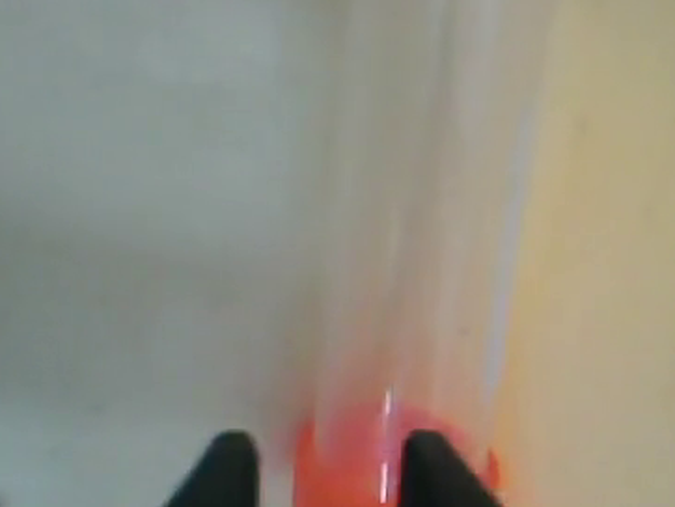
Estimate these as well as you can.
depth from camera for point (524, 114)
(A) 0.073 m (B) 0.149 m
(B) 0.149 m
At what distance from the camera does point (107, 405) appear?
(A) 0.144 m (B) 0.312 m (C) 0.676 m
(A) 0.144 m
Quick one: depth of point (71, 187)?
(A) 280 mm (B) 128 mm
(B) 128 mm
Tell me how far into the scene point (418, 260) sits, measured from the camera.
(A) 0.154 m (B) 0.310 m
(A) 0.154 m
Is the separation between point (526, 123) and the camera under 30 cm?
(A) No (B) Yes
(B) Yes
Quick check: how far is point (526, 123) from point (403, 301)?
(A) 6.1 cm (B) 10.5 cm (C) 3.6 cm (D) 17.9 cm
(C) 3.6 cm
